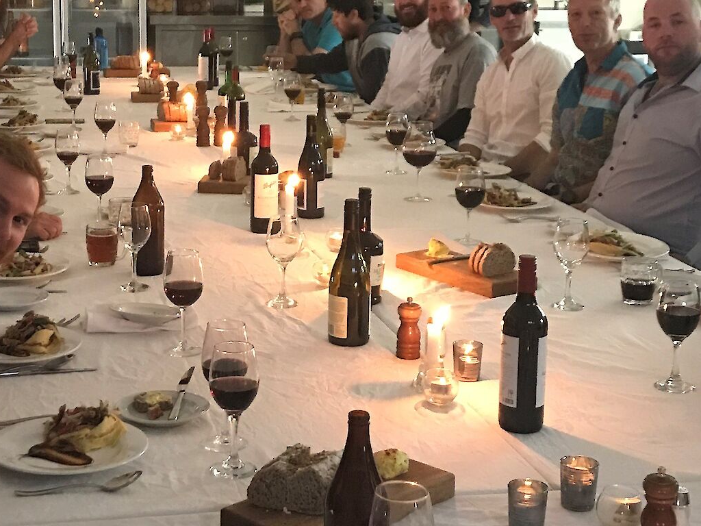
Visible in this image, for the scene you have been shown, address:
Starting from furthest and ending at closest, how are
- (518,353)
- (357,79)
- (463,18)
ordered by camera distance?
(357,79)
(463,18)
(518,353)

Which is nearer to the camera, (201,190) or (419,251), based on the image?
(419,251)

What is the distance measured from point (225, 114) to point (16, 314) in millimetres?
2295

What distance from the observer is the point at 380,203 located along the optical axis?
3.42 metres

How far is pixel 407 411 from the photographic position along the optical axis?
1817mm

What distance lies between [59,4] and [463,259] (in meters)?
6.82

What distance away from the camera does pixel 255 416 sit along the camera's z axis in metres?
1.80

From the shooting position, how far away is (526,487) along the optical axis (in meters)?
1.43

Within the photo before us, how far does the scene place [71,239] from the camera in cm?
293

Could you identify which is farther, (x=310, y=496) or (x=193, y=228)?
(x=193, y=228)

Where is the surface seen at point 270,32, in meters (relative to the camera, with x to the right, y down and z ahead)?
(-0.60, -1.72, 9.11)

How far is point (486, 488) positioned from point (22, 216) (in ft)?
3.50

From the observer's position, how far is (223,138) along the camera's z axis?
3941 millimetres

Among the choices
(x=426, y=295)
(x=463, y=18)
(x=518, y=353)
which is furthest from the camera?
(x=463, y=18)

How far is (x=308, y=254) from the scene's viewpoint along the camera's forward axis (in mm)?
2782

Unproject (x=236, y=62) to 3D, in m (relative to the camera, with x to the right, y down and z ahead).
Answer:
(-0.83, -1.45, 8.85)

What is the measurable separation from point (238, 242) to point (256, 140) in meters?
1.18

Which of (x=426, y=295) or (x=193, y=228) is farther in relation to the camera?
(x=193, y=228)

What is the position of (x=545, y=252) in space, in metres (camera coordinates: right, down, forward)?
(0.45, -0.02, 2.86)

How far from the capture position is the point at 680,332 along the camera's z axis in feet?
6.32

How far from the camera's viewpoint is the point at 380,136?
4684 millimetres

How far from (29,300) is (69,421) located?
0.77 m

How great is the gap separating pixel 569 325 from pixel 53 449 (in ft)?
3.51
